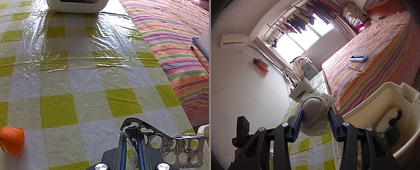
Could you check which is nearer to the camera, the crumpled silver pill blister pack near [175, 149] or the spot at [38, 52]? The crumpled silver pill blister pack near [175, 149].
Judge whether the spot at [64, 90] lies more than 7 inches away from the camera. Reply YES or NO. YES.
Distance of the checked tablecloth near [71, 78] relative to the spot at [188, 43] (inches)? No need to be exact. 18 inches.
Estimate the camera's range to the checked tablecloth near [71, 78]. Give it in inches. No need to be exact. 11 inches.
